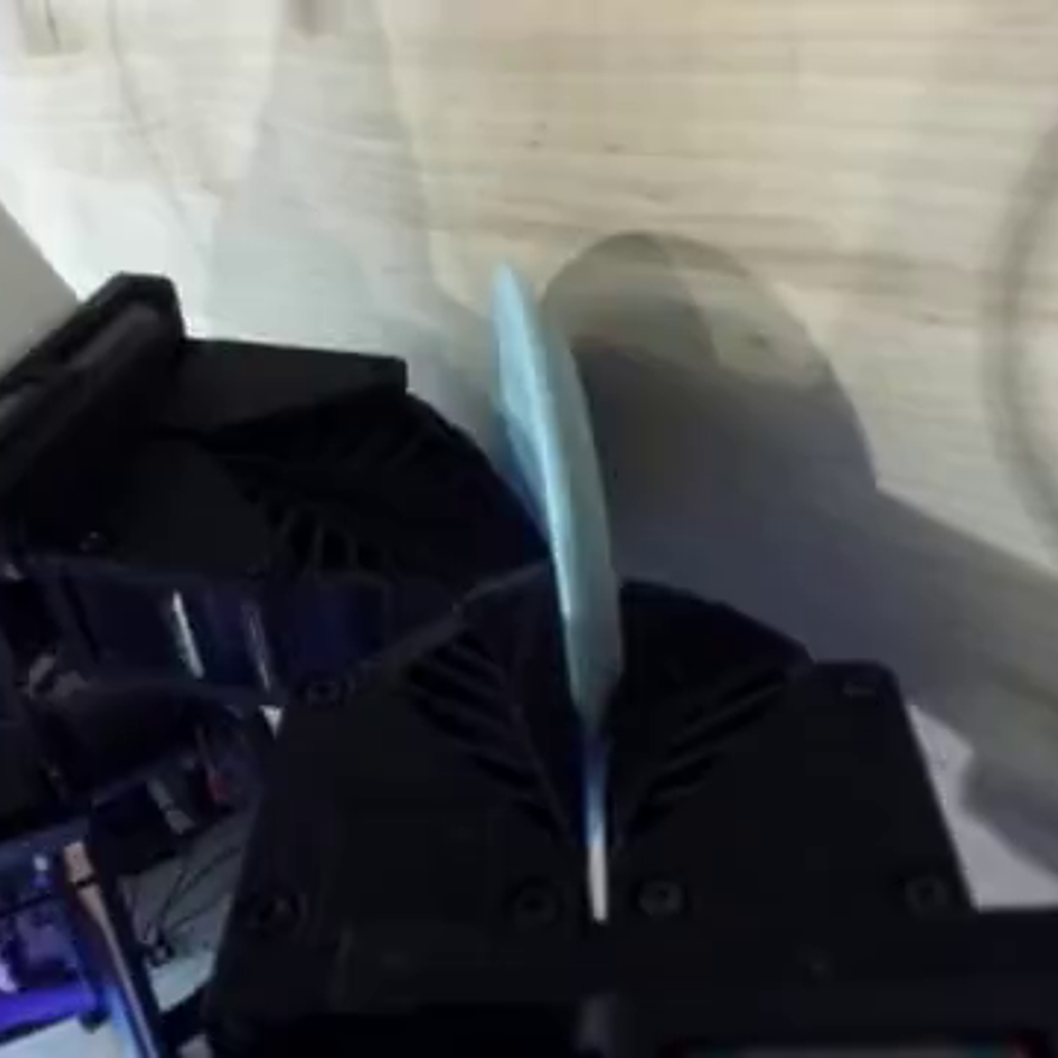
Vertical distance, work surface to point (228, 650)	0.085 meters.
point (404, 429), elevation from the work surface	0.025 meters.
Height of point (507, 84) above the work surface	0.000 meters.
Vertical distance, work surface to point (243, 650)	0.083 meters.
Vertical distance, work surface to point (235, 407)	0.055 meters.
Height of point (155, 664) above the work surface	0.095 meters.
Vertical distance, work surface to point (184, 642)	0.091 meters.
